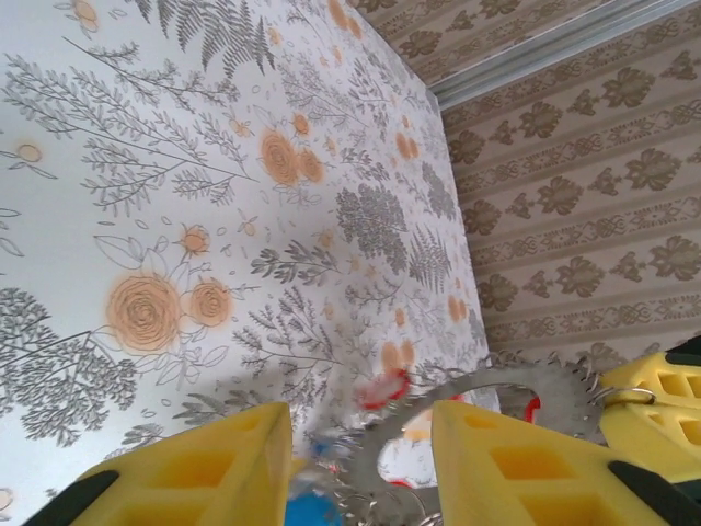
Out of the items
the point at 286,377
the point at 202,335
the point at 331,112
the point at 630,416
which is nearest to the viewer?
the point at 630,416

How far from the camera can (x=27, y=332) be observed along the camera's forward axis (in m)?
0.173

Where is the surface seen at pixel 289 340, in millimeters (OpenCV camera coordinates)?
(-46, 55, 306)

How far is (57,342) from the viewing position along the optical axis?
0.181m

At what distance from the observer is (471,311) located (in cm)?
67.8

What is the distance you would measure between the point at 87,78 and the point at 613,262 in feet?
2.361

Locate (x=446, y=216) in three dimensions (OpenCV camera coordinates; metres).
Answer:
(0.147, -0.075, 0.682)

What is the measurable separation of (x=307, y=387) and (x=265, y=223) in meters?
0.124

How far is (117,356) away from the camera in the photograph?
0.201m

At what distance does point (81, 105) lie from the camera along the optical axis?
214 millimetres

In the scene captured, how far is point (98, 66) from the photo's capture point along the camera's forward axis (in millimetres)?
226

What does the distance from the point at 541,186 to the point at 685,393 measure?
62.2 centimetres

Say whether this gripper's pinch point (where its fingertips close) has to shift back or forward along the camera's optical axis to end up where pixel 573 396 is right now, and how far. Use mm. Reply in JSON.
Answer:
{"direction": "forward", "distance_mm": 97}

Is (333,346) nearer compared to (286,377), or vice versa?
(286,377)

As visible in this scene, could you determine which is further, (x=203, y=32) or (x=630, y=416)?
(x=203, y=32)

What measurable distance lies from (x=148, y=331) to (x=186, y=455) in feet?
0.543

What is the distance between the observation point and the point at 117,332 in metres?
0.204

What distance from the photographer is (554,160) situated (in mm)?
731

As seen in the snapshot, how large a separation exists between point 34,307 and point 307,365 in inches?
7.09

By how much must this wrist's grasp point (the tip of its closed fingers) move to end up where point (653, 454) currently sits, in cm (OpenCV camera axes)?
(11.5, 4.0, 7.2)

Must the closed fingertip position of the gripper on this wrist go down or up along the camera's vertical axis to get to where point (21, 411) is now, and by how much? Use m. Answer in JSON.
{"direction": "down", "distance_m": 0.024}

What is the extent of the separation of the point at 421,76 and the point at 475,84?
10.6 cm

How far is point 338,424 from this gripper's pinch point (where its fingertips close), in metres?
0.255

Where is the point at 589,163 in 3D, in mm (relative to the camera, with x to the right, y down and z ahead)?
(390, -165, 701)

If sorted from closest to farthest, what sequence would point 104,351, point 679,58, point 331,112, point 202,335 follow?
point 104,351 → point 202,335 → point 331,112 → point 679,58

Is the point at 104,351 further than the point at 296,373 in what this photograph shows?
No

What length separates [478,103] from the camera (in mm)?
814
